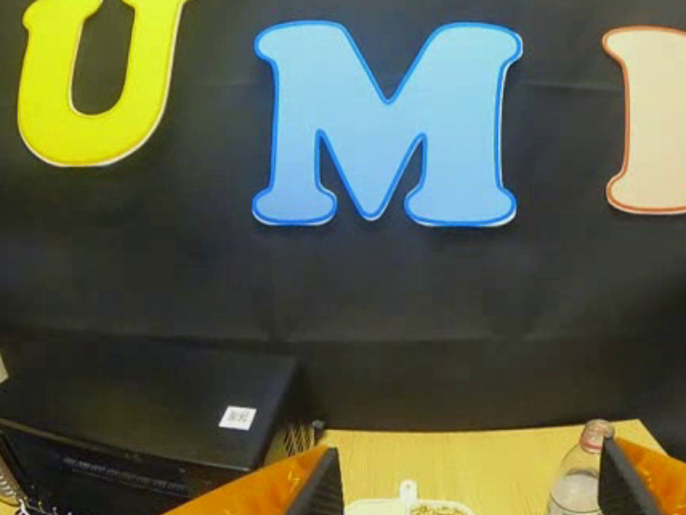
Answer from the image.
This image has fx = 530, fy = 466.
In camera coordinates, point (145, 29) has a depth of sixty-four centimetres.
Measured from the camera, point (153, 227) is seventy-one centimetres away.
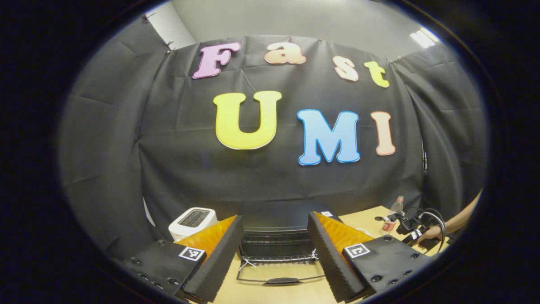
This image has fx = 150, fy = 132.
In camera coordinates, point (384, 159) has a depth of sixty-seven centimetres.
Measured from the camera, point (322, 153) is sixty-nine centimetres away.
